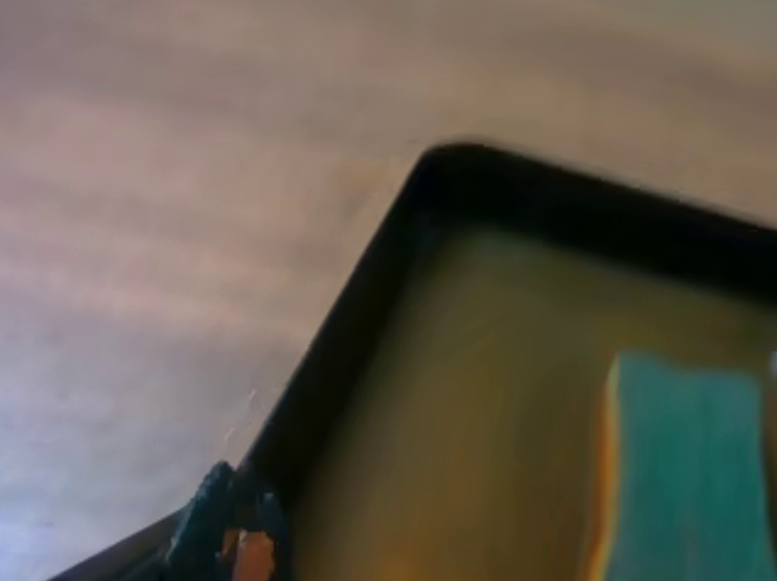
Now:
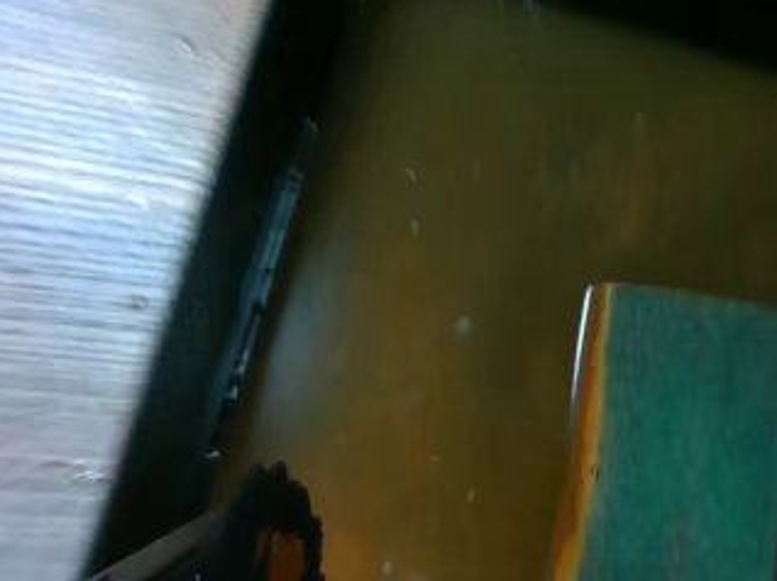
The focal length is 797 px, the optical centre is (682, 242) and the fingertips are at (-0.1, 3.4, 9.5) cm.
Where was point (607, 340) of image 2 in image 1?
[619, 384]
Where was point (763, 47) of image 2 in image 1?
[694, 266]
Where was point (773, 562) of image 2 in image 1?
[766, 532]
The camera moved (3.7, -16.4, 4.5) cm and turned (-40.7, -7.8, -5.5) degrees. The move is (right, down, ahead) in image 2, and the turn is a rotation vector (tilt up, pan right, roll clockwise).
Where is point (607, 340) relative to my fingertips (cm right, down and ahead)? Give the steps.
Match in image 1: (619, 384)
Lens distortion: small
With the camera's turn undone = (619, 384) rotated by (40.7, 7.8, 5.5) degrees = (747, -231)
Parallax in y = -231 - 340 = -571 px
Pixels from centre = -231 - 242 = -473 px
Depth = (focal length · move down - pixels from centre · move ahead) / parallax = (797 · (-16.4) - (-473) · 4.5) / (-571) = (-13070.8 - (-2128.5)) / (-571) = -10942.3 / (-571) = 19.2 cm
Right of the camera = (x - centre x) · depth / focal length = (607 - 682) · 19.2 / 797 = -1.8 cm
Down from the camera = (y - centre y) · depth / focal length = (340 - 242) · 19.2 / 797 = 2.4 cm
Offset = (right, down, depth) - fingertips = (-1.8, 2.4, 19.2) - (-0.1, 3.4, 9.5) = (-1.7, -1.0, 9.7) cm
Would the fingertips close on that exact spot? no
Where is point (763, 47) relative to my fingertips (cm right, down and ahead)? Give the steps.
Match in image 1: (694, 266)
Lens distortion: small
With the camera's turn undone = (694, 266) rotated by (40.7, 7.8, 5.5) degrees = (859, -399)
Parallax in y = -399 - 47 = -446 px
Pixels from centre = -399 - 242 = -641 px
Depth = (focal length · move down - pixels from centre · move ahead) / parallax = (797 · (-16.4) - (-641) · 4.5) / (-446) = (-13070.8 - (-2884.5)) / (-446) = -10186.3 / (-446) = 22.8 cm
Right of the camera = (x - centre x) · depth / focal length = (763 - 682) · 22.8 / 797 = 2.3 cm
Down from the camera = (y - centre y) · depth / focal length = (47 - 242) · 22.8 / 797 = -5.6 cm
Offset = (right, down, depth) - fingertips = (2.3, -5.6, 22.8) - (-0.1, 3.4, 9.5) = (2.4, -9.0, 13.3) cm
Would the fingertips close on that exact spot? no
